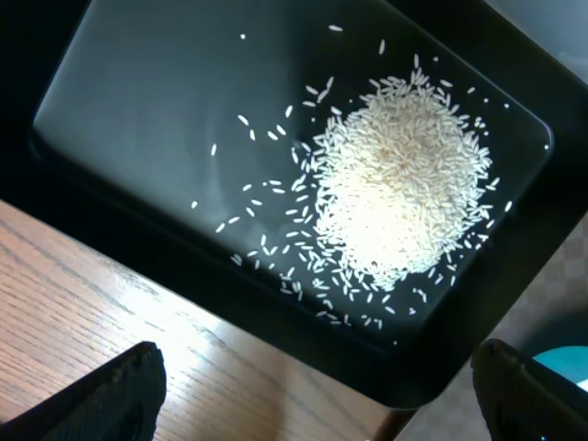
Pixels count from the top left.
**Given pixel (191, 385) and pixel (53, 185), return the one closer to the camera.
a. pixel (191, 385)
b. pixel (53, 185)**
b. pixel (53, 185)

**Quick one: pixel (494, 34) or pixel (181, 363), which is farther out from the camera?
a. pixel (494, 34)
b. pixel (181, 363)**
b. pixel (181, 363)

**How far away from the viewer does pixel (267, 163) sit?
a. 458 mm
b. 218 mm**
b. 218 mm

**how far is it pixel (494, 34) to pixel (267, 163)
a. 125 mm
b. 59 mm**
a. 125 mm

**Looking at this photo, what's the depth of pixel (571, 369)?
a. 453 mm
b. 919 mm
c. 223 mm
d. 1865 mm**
c. 223 mm

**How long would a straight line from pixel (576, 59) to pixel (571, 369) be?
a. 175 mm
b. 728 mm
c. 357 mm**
a. 175 mm

